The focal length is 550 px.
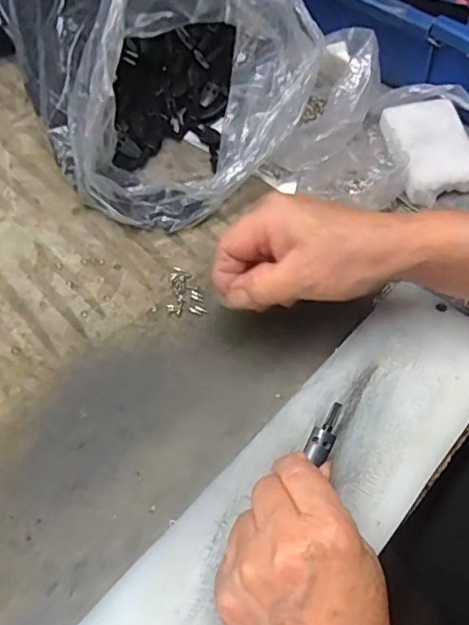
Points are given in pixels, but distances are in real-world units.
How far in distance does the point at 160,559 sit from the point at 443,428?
17.6 centimetres

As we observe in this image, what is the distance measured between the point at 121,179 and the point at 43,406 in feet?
0.578

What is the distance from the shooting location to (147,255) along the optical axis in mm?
420

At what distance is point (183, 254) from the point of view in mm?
418

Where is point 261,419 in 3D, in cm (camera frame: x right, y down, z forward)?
(1.9, 6.8, 33.4)

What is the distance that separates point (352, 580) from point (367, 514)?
0.224 feet

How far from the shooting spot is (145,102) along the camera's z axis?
495 millimetres

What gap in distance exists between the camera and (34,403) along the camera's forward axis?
1.155 feet

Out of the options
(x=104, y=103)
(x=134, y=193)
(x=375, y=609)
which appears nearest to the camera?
(x=375, y=609)

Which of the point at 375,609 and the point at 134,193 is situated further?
the point at 134,193

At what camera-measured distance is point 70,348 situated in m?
0.374

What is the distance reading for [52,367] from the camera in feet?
1.201

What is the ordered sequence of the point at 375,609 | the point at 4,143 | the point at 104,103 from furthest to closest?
the point at 4,143 → the point at 104,103 → the point at 375,609

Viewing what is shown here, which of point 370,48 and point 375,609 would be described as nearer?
point 375,609

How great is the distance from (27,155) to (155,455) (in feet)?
0.939

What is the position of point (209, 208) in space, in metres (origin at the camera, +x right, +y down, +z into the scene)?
(-0.014, -0.072, 0.420)

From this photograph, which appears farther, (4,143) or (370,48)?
(4,143)

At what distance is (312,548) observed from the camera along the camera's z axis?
0.722ft

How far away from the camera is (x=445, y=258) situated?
29.2 cm

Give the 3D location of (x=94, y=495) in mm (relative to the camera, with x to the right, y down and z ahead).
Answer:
(-75, 104, 312)

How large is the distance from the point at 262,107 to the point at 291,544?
1.127 ft

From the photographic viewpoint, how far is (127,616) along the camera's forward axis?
263mm

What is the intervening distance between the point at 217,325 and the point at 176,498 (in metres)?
0.120
